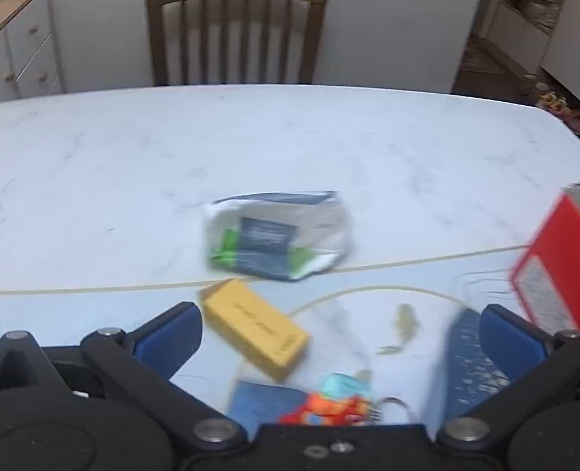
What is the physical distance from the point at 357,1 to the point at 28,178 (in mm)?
1035

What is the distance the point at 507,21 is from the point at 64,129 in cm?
299.4

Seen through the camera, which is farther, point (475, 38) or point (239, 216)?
point (475, 38)

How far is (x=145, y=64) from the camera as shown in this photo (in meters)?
1.11

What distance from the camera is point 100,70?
1.09 m

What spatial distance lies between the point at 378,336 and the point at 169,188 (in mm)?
234

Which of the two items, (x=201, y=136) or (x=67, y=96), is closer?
(x=201, y=136)

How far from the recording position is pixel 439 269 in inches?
13.91

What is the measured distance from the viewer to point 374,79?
4.248 ft

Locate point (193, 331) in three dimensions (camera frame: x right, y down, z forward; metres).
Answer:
(-0.032, 0.031, 0.134)

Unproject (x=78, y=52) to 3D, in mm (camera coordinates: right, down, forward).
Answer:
(-620, -503, 1031)

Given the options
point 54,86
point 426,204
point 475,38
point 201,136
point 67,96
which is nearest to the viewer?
point 426,204

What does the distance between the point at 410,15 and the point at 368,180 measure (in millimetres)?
977

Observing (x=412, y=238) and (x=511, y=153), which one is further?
(x=511, y=153)

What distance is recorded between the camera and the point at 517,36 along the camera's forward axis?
7.735 ft

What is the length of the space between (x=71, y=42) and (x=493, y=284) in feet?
3.92

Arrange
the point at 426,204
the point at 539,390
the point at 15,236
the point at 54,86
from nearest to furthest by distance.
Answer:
the point at 539,390 < the point at 15,236 < the point at 426,204 < the point at 54,86

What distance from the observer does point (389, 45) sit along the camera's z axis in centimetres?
121.0

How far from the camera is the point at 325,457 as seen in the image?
2.23 inches

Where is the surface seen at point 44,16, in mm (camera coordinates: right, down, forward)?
(-665, -547, 872)

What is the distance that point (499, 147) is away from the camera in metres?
0.49

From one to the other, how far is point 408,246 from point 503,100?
89.62 inches

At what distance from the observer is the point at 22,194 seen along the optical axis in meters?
0.38
